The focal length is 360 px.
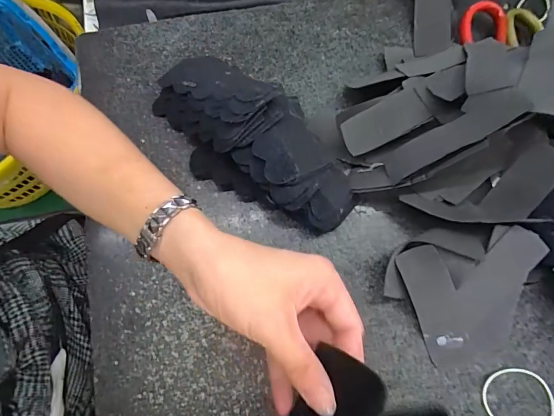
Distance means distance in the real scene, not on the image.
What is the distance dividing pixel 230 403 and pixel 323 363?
120 millimetres

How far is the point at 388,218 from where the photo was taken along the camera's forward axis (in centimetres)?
33.5

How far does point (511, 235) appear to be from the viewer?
0.960 feet

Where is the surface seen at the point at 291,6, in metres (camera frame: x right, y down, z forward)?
(0.014, -0.216, 0.387)

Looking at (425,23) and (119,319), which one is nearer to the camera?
(119,319)

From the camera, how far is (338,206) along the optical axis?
0.312 metres

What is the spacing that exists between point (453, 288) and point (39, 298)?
39.2 centimetres

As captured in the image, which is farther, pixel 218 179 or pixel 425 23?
pixel 425 23

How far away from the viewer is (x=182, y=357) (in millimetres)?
292

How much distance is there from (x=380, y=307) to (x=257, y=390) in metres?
0.125

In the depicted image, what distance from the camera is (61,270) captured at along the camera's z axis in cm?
39.7

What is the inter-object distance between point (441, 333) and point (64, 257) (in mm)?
404

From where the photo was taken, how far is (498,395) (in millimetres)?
305

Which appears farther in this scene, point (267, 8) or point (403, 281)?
point (267, 8)

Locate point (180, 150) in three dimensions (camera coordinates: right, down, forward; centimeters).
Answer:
(-9.3, -5.5, 33.7)

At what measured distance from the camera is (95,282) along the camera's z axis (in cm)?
30.3

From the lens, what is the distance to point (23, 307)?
0.324m

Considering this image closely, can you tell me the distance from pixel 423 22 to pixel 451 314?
287mm

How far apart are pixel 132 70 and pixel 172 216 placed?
0.711 feet

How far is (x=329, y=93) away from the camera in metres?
0.363

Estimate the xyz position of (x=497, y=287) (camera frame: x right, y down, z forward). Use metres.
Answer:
(0.174, 0.063, 0.302)
